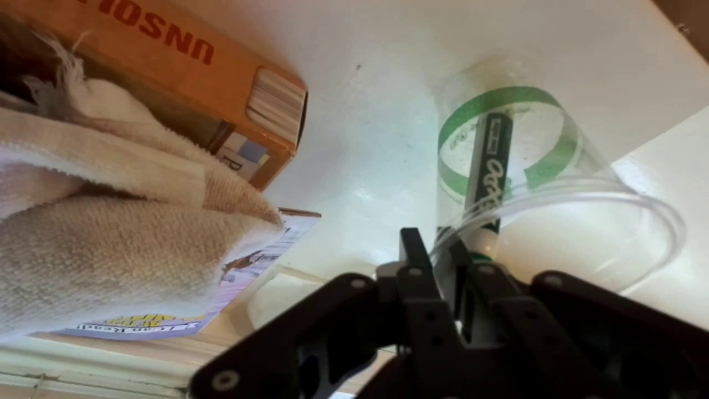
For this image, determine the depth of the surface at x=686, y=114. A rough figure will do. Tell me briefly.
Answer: 232 mm, roughly.
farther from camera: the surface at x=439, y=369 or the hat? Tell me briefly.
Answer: The camera can't see the hat from here.
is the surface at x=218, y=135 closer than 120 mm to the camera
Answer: No.
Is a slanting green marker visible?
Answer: Yes.
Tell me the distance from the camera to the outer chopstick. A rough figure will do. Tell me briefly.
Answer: No outer chopstick in view, so I can't say.
